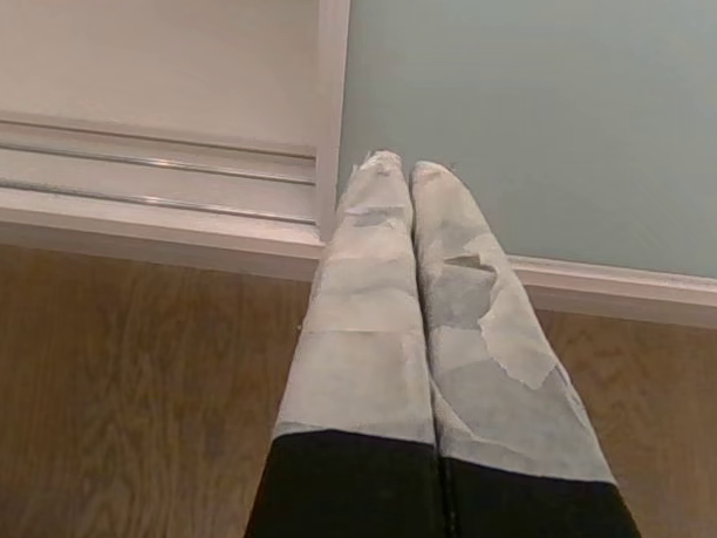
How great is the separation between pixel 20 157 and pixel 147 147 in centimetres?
11.8

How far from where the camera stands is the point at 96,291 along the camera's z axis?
727 mm

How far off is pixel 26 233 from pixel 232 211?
8.25 inches

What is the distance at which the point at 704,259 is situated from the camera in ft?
2.113

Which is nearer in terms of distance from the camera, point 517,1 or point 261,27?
point 517,1

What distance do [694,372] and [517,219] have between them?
277 millimetres

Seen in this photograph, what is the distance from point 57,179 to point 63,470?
10.30 inches

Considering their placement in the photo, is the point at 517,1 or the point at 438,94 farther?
the point at 438,94

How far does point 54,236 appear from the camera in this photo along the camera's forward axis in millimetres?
726

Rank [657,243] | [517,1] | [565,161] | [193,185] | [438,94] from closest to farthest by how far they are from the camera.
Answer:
[517,1] < [438,94] < [565,161] < [657,243] < [193,185]

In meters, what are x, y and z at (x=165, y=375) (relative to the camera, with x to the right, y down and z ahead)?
(-0.179, 0.098, 0.702)

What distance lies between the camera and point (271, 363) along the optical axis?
713 mm

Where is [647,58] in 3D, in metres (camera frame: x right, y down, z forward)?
(0.161, -0.118, 0.421)

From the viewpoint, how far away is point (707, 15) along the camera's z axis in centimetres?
38.8

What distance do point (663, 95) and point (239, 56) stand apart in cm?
43.9

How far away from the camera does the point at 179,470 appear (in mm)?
673

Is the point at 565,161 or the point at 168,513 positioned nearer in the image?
the point at 565,161

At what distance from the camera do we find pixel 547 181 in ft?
1.801

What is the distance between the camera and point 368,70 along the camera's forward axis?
450 millimetres

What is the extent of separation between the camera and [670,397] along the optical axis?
734 mm

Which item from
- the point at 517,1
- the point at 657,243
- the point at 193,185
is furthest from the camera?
the point at 193,185

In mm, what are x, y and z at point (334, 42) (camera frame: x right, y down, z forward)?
(-14, -128, 421)

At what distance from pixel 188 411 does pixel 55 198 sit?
0.231 m
